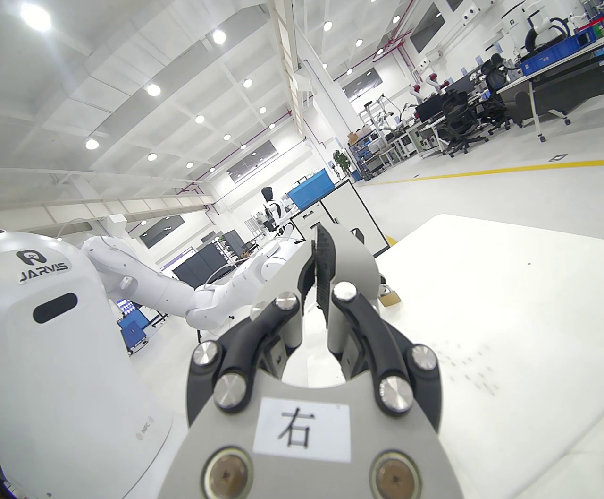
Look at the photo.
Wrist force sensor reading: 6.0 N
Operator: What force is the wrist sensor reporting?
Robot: 6.0 N
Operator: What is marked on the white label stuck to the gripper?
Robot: It has a black Chinese character, 右, which means right.
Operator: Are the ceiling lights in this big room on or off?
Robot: They are on
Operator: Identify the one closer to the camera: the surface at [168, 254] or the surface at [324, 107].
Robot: the surface at [324, 107]
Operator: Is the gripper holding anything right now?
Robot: No, I can't see anything held between its fingers.
